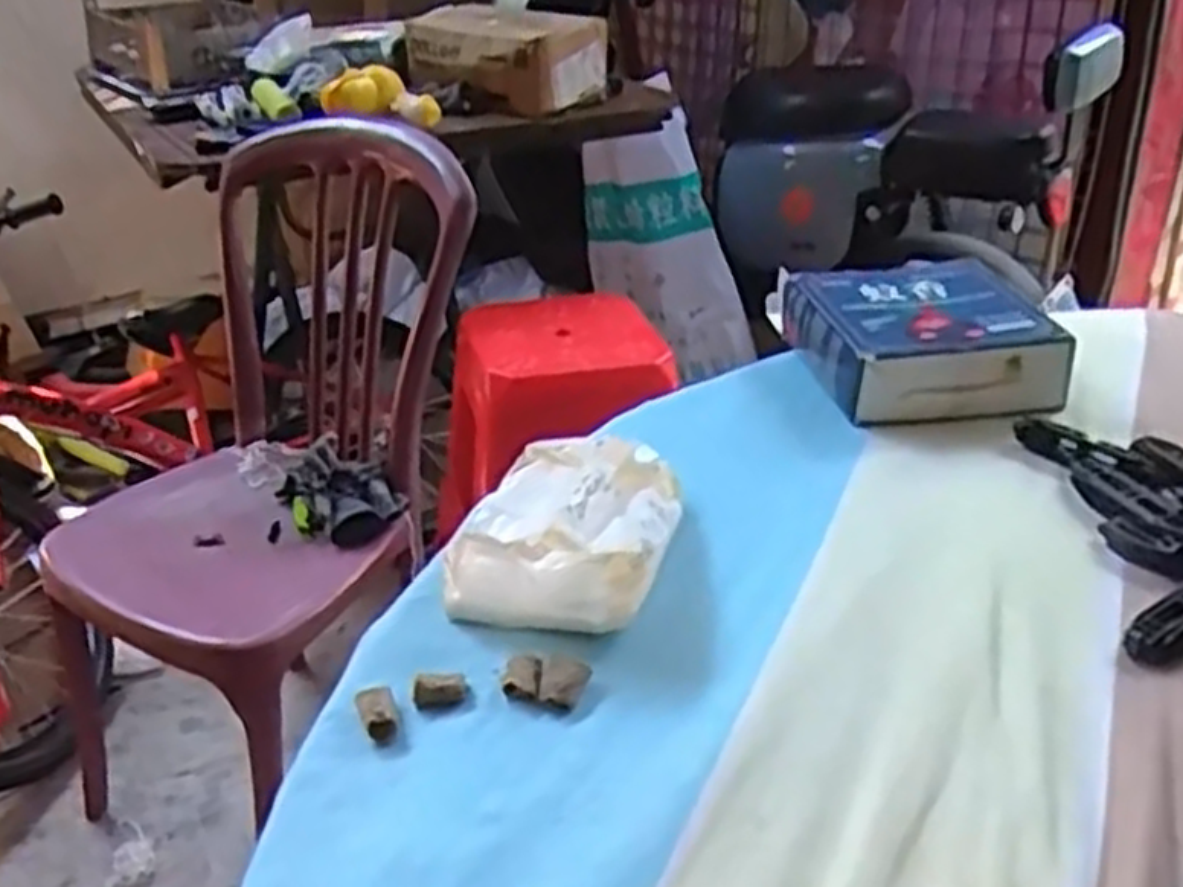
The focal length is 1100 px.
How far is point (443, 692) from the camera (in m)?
0.495
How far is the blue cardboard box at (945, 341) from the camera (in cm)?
73.6
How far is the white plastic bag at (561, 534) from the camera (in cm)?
57.9
